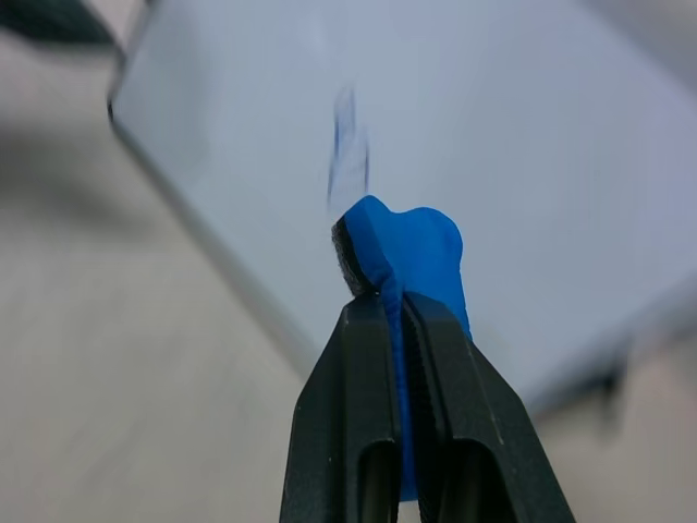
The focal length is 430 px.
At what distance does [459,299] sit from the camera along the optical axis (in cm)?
11.1

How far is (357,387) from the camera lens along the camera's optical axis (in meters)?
0.06

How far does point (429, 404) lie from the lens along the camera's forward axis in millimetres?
65

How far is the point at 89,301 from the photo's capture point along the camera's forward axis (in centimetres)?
18.9

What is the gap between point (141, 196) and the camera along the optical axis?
246 mm

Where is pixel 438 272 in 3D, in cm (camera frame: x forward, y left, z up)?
(10.9, -2.4, -0.3)

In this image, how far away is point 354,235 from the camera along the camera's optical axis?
4.18 inches

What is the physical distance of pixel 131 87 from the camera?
0.851ft

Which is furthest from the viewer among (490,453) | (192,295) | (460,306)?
(192,295)

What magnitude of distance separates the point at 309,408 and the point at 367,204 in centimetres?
6.1

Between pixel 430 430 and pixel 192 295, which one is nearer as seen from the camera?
pixel 430 430

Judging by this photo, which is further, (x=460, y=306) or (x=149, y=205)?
(x=149, y=205)

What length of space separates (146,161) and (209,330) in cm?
12.5

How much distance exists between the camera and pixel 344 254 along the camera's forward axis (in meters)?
0.11

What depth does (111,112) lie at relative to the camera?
0.28 metres

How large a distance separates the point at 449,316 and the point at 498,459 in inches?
1.05

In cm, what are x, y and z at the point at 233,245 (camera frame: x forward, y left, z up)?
(25.0, 6.3, 0.9)

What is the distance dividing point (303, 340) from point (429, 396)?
0.17 m

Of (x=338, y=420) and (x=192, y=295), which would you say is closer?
(x=338, y=420)

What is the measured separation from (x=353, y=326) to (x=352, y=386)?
1.3cm

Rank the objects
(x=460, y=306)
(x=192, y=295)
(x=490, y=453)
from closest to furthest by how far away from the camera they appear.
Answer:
(x=490, y=453)
(x=460, y=306)
(x=192, y=295)

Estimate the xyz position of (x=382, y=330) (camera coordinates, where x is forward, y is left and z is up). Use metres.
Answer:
(0.074, -0.007, -0.012)

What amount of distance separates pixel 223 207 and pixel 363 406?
0.20m
